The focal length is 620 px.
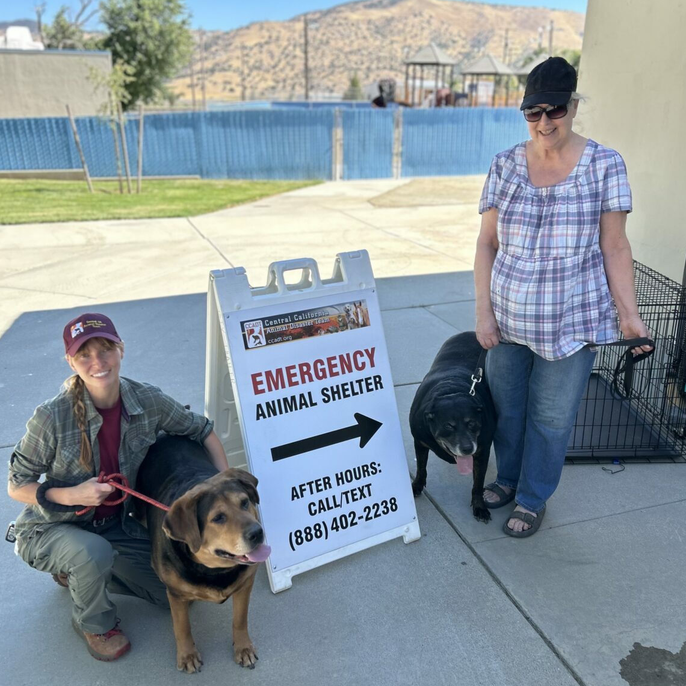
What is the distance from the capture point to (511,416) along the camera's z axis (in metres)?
3.20

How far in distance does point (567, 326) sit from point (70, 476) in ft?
6.97

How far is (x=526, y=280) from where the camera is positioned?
2691 mm

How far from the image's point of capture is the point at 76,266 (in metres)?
8.13

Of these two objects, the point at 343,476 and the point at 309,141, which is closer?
the point at 343,476

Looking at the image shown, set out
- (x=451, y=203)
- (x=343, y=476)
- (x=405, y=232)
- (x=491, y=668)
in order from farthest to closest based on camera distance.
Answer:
(x=451, y=203) > (x=405, y=232) > (x=343, y=476) > (x=491, y=668)

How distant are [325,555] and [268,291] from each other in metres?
1.23

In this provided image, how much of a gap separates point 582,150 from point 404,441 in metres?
2.14

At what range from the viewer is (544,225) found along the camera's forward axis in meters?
2.63

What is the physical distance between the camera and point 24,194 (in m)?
14.9

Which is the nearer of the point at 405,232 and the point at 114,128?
the point at 405,232

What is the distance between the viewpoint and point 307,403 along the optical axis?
2786 millimetres

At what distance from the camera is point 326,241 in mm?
9800

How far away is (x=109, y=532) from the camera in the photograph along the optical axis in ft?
8.35

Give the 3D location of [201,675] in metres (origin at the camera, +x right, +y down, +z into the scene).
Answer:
(-0.53, 1.24, 2.31)

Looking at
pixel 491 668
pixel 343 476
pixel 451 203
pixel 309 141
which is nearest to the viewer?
pixel 491 668

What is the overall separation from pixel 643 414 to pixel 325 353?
252 centimetres

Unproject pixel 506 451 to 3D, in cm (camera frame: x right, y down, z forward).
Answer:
(88, 58, 334)

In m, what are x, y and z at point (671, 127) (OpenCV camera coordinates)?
(2.12, -1.38, 4.00)

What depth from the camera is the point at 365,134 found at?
1817cm

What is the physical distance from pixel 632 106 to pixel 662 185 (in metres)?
0.69

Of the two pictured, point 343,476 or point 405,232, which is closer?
point 343,476

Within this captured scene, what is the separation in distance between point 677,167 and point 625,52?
1.06 metres
